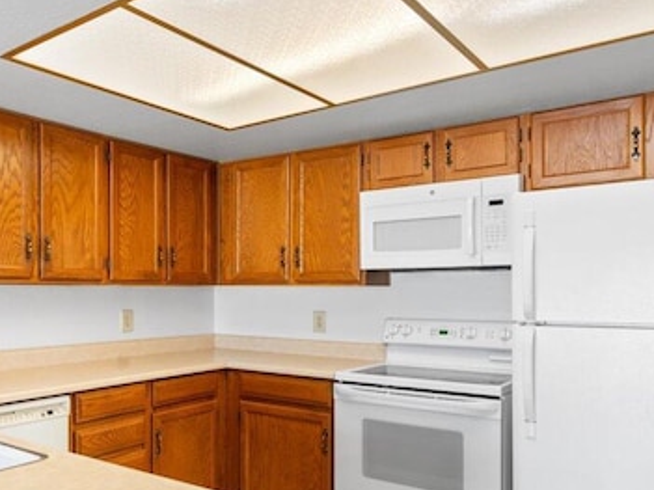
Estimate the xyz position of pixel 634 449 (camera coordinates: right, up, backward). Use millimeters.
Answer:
(1014, -696, -2205)

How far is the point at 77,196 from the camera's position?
2898mm

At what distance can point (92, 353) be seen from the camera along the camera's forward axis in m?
3.21

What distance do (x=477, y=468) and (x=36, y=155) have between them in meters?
2.36

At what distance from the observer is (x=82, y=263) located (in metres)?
2.90

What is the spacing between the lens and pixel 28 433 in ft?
7.28

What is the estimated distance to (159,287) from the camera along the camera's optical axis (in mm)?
3746

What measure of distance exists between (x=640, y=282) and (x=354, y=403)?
1.23 meters

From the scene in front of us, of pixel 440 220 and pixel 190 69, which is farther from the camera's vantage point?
pixel 440 220

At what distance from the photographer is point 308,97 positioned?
2.69 meters

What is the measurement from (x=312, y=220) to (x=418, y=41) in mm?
1356

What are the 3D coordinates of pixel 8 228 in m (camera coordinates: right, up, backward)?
(-1.41, 0.08, -2.55)

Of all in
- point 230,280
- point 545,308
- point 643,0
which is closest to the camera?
point 643,0

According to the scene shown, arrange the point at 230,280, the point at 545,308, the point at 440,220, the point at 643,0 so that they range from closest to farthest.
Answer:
the point at 643,0, the point at 545,308, the point at 440,220, the point at 230,280

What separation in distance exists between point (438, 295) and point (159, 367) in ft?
4.89

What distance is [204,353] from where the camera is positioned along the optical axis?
3.81 m

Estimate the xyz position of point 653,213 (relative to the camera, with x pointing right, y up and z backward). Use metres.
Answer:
(1.06, 0.09, -2.27)

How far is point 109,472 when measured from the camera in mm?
1228

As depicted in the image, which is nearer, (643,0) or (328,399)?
(643,0)

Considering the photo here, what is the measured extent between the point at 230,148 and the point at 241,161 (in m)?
0.25

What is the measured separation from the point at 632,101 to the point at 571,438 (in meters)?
1.33

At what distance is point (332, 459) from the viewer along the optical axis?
2950 mm
